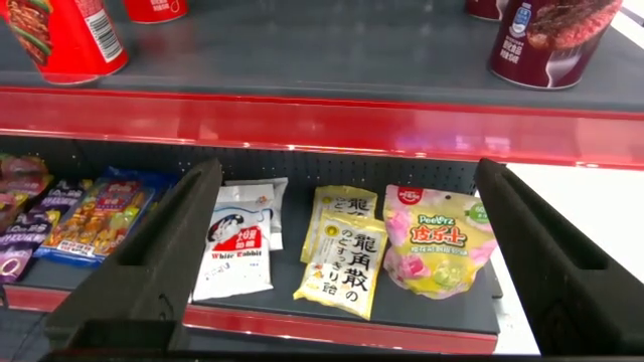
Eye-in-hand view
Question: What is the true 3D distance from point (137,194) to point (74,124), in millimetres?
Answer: about 490 mm

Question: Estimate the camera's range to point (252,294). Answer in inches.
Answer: about 22.8 in

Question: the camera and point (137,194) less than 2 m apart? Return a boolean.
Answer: true

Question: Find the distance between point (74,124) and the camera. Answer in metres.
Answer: about 0.270 m

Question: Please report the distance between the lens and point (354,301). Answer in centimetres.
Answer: about 55.6 cm

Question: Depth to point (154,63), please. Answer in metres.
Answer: about 0.286 m

